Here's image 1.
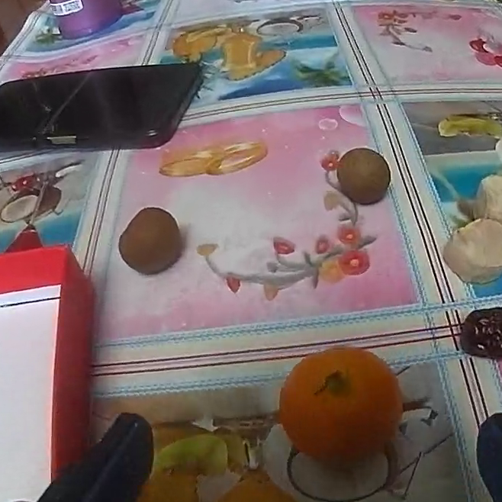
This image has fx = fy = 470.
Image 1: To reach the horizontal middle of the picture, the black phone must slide right.
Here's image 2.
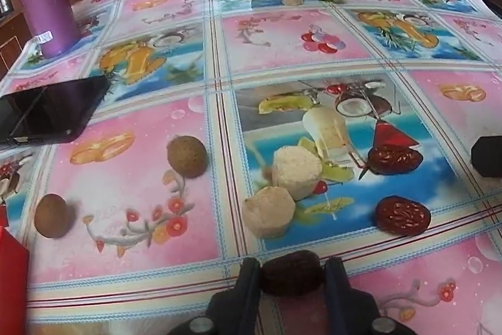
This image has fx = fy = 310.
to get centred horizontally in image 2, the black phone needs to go right.
